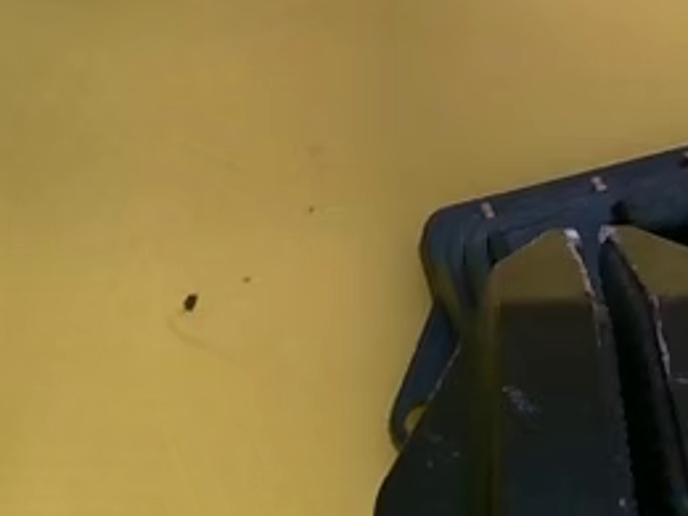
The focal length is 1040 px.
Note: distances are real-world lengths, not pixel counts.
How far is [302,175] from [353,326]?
21 mm

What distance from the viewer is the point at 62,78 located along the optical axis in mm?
143

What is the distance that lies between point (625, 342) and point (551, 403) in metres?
0.013

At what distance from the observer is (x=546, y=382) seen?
68 millimetres

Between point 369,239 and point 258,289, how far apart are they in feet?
0.051

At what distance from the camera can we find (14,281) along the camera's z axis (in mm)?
137

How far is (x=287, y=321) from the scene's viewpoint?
0.136 meters

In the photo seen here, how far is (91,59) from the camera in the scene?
144 mm

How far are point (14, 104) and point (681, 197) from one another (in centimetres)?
8.6

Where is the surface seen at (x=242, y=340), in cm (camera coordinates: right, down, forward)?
(-1.2, 1.0, 13.5)

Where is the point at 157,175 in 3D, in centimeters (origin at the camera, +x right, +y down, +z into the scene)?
(-2.4, -1.1, 14.1)

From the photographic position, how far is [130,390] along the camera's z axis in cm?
13.4

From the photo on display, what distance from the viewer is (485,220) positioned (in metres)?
0.128

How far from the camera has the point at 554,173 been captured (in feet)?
0.464

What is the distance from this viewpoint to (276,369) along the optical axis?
13.4 cm

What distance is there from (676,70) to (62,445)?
9.6cm

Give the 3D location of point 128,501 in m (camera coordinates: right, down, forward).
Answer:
(-0.025, 0.029, 0.131)
